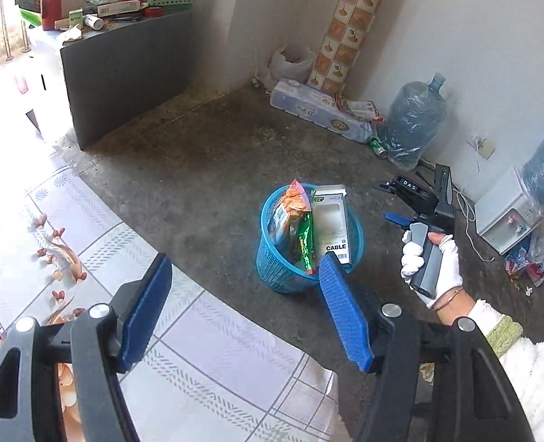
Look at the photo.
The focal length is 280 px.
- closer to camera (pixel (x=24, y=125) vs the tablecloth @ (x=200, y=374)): the tablecloth @ (x=200, y=374)
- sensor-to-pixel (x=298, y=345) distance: 67.0cm
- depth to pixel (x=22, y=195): 19.2cm
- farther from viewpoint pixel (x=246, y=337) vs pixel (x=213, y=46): pixel (x=213, y=46)
